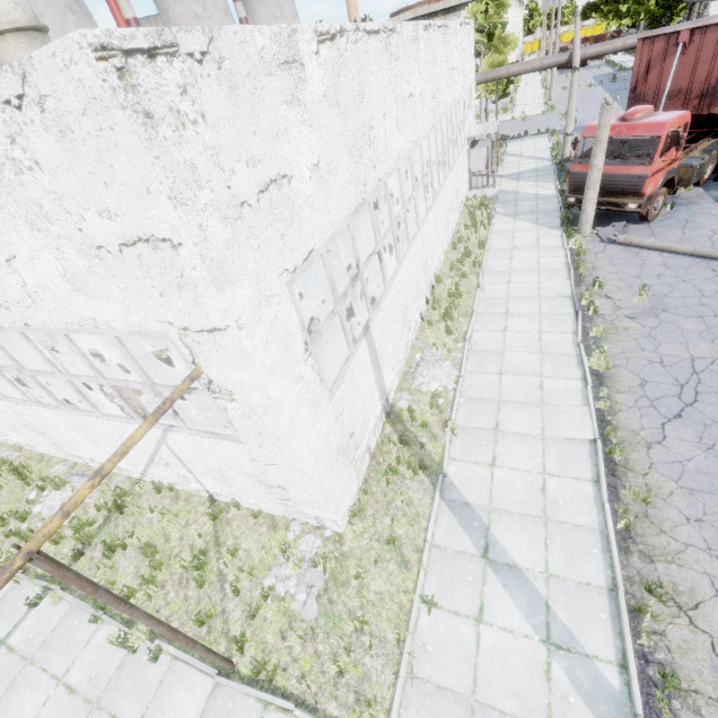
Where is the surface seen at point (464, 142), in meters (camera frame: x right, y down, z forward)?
(5.93, -12.17, 20.33)

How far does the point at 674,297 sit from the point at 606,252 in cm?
351

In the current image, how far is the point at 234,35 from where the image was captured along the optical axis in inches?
160

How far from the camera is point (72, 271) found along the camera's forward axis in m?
4.69

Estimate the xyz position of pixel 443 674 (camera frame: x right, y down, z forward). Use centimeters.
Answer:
(129, 483, 553)

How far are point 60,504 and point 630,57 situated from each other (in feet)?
261

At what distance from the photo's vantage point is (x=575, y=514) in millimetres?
6869

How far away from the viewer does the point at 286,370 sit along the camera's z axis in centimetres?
535

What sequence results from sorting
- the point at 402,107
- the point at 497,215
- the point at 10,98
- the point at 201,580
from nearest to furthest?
the point at 10,98
the point at 201,580
the point at 402,107
the point at 497,215

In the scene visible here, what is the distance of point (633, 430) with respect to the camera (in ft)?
25.9

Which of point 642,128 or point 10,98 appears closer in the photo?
point 10,98

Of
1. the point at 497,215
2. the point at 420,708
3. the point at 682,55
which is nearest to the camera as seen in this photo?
the point at 420,708

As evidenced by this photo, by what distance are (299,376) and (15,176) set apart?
4001mm

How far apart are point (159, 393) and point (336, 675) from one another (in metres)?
5.47

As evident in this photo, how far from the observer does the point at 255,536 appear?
26.0 ft

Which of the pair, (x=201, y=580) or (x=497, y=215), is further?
(x=497, y=215)

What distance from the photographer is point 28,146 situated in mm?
3563

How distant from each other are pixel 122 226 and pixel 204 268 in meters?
0.98

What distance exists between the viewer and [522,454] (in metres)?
8.06

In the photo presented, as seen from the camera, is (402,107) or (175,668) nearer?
(175,668)

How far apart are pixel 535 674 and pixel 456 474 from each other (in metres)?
3.44

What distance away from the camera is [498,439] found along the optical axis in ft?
27.8

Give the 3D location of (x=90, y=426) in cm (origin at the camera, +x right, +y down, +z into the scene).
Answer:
(-628, 157, 846)
